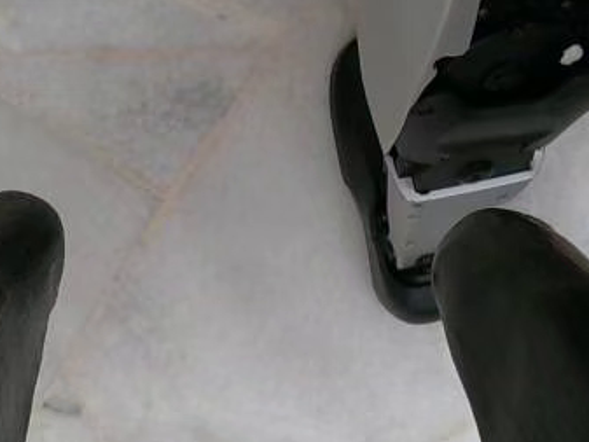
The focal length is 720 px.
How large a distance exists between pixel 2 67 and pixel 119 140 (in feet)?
0.332

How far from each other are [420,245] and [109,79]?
0.247 metres

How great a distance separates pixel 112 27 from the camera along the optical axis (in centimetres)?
49.1

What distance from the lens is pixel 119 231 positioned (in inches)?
20.37

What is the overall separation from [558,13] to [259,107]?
0.295 m

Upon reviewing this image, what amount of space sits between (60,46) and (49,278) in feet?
1.443

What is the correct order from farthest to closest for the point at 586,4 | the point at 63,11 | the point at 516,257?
the point at 63,11 → the point at 586,4 → the point at 516,257

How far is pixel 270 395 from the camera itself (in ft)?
1.781

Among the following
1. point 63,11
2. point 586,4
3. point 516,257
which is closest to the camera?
point 516,257

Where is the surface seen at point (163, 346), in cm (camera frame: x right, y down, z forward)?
(-10.0, 9.6, 53.4)

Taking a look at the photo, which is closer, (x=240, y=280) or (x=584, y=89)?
(x=584, y=89)

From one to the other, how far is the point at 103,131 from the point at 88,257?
9.5 centimetres

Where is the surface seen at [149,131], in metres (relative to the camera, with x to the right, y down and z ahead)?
(-0.105, -0.064, 0.505)

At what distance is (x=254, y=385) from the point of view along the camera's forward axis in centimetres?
54.1

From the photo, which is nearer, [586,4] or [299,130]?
[586,4]

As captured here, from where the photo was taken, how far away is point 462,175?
0.307 meters

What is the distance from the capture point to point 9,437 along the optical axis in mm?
77

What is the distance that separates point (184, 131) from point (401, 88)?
0.911ft

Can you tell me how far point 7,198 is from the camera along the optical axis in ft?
0.334

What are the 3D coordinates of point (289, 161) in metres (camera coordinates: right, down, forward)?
(-0.005, -0.042, 0.512)

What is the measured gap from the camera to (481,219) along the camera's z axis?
10.5 centimetres

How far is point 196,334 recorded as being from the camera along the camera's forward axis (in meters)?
0.533

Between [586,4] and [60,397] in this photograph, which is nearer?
[586,4]
